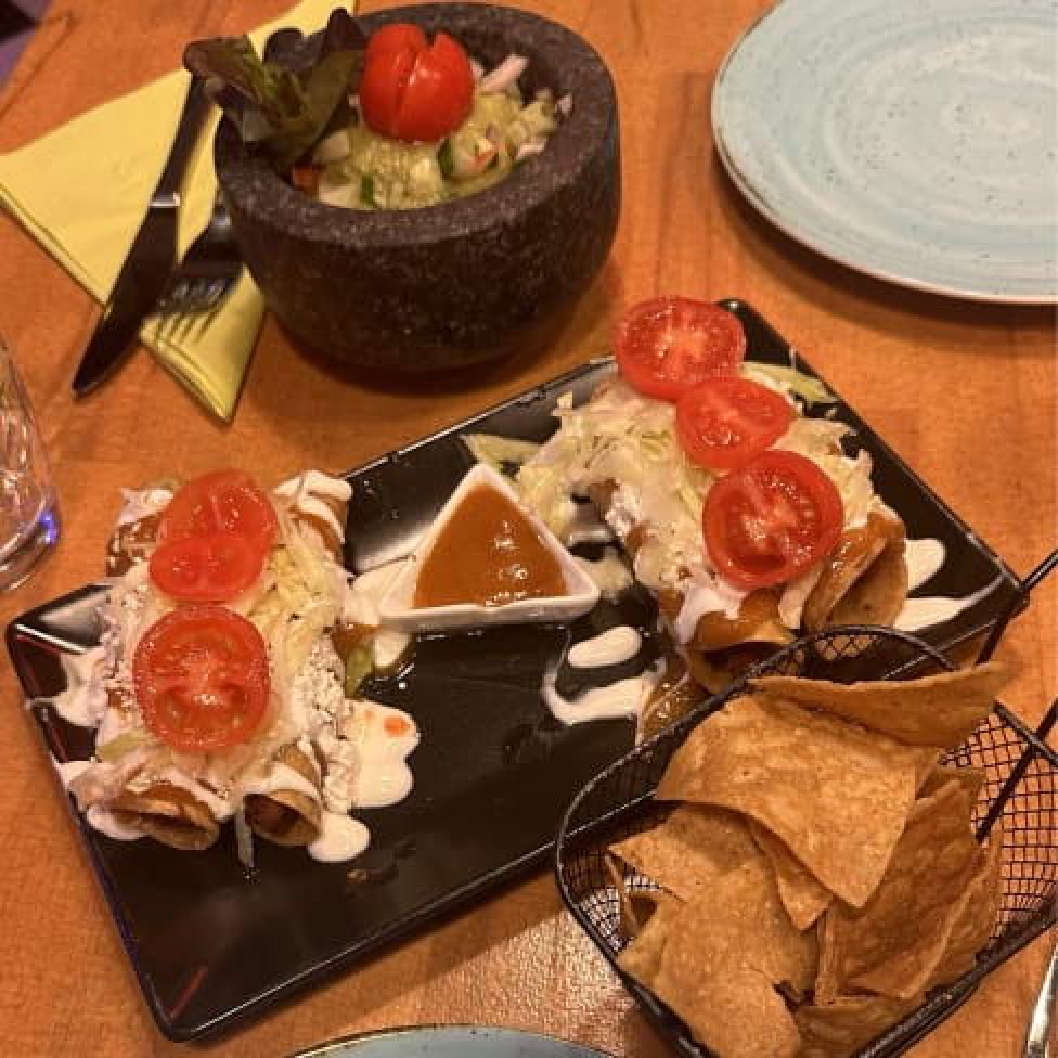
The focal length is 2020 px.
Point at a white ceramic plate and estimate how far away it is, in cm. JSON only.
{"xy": [482, 614], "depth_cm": 78.5}
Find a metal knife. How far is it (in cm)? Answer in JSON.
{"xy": [146, 256], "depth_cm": 94.8}
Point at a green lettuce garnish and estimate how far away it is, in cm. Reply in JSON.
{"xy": [282, 89], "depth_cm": 80.8}
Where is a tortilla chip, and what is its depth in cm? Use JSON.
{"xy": [805, 785], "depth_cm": 65.2}
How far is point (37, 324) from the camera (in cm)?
94.4
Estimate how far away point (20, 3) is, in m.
1.197
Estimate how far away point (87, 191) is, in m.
0.994
